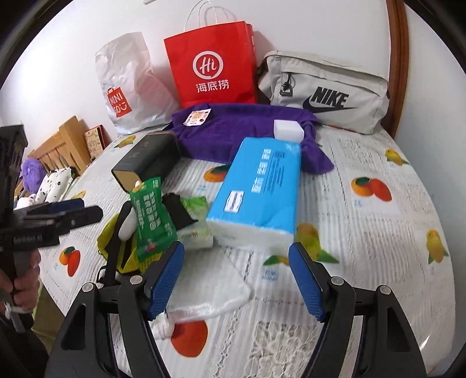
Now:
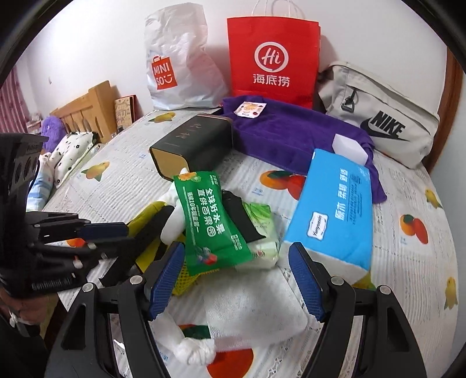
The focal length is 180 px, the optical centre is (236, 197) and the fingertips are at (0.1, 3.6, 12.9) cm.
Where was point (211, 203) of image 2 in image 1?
[153, 203]
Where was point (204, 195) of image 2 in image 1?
[148, 198]
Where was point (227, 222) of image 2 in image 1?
[163, 215]
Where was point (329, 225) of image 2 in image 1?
[245, 199]
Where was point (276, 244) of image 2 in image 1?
[207, 225]
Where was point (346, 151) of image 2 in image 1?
[281, 133]
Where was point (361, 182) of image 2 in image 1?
[286, 156]
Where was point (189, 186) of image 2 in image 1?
[137, 195]
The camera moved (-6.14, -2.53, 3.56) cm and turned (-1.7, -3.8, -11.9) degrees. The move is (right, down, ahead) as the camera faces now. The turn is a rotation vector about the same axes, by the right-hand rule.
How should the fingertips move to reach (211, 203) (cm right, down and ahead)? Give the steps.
Same point in image 1: (153, 203)
Lens distortion: too large to triangulate
Estimated depth: about 18.2 cm
Right of the camera = (x - centre x) * depth / focal length = (211 - 236) * 18.2 / 180 = -2.5 cm
Down from the camera = (y - centre y) * depth / focal length = (203 - 197) * 18.2 / 180 = 0.6 cm
From the fingertips = (right, down, depth) - fingertips = (-2.5, 0.6, 18.2) - (0.1, 3.6, 12.9) = (-2.6, -3.0, 5.3) cm
Is that point where the fingertips would close? no
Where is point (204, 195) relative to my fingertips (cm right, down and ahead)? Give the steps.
Same point in image 1: (148, 198)
Lens distortion: too large to triangulate
Estimated depth: about 18.7 cm
Right of the camera = (x - centre x) * depth / focal length = (204 - 236) * 18.7 / 180 = -3.3 cm
Down from the camera = (y - centre y) * depth / focal length = (195 - 197) * 18.7 / 180 = -0.2 cm
From the fingertips = (right, down, depth) - fingertips = (-3.3, -0.2, 18.7) - (0.1, 3.6, 12.9) = (-3.4, -3.8, 5.8) cm
Is that point where the fingertips would close? no
